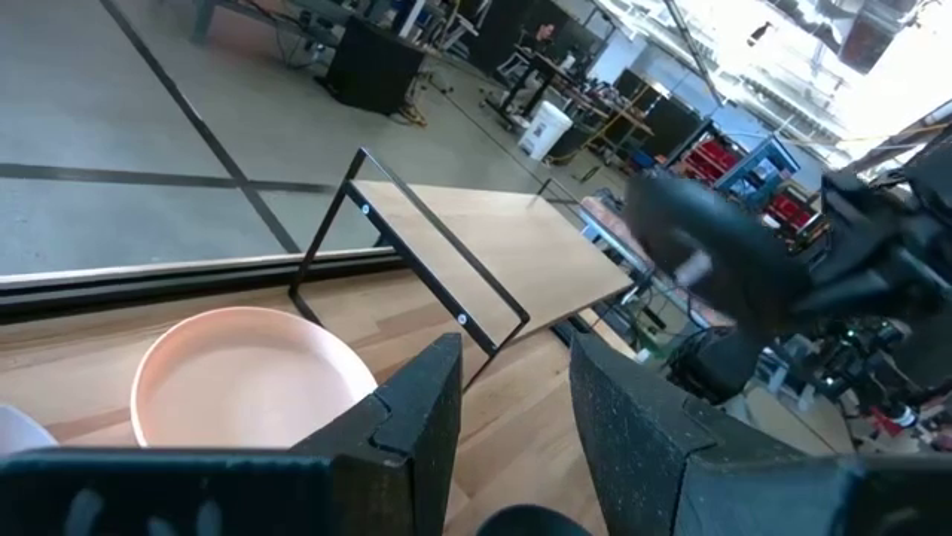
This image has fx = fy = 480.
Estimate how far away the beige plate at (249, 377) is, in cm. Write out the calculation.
Actual size ≈ 17.8 cm
Edges: (136, 375), (372, 378)
Apparent size = √((372 - 136)² + (378 - 375)²) = 236 px
Distance from the camera = focal length · actual size / apparent size = 480 · 17.8 / 236 = 36.2 cm
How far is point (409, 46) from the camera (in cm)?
355.1
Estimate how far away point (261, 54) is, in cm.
339.4
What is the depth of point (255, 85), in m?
2.949
